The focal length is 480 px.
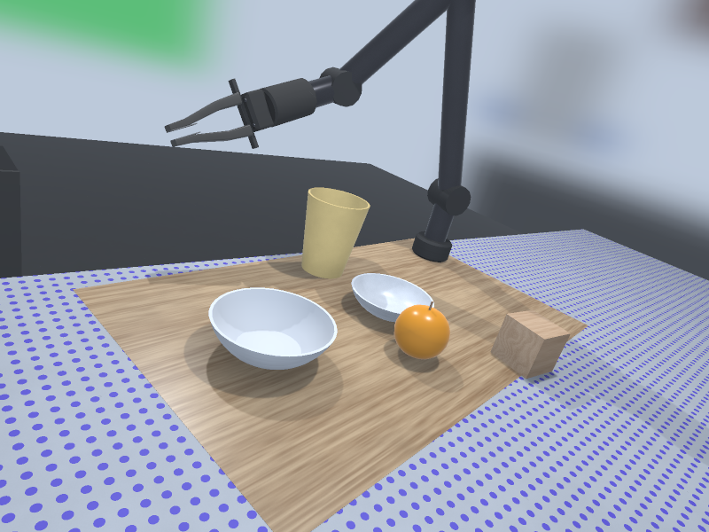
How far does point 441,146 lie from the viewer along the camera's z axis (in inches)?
31.11

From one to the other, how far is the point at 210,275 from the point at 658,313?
2.710 ft

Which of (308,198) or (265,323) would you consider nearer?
(265,323)

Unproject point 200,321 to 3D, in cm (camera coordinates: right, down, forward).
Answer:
(-16.2, 5.8, 50.1)

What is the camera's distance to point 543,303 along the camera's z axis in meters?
0.803

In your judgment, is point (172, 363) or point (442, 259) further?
point (442, 259)

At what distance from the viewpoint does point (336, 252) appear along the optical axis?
65.8 cm

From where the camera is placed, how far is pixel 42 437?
1.070 feet

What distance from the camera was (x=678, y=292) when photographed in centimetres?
108.8

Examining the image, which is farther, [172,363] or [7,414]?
[172,363]

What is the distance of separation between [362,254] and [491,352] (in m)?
0.290

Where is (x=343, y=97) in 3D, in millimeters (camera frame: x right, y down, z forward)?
(-17, -263, 745)

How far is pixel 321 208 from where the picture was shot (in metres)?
0.631

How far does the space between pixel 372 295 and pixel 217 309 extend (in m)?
0.242

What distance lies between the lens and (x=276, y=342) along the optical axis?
1.617 ft

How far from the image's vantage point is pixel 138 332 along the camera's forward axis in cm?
45.7

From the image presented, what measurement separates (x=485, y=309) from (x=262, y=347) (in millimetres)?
375

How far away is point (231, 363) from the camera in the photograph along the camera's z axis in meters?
0.451

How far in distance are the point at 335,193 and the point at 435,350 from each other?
29.6cm

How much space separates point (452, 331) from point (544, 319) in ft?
0.376

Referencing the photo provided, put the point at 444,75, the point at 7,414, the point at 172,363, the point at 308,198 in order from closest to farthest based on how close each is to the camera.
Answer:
the point at 7,414, the point at 172,363, the point at 308,198, the point at 444,75

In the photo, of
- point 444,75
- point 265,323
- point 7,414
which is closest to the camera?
point 7,414

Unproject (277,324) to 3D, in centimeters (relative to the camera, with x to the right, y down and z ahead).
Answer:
(-8.3, 6.3, 51.7)
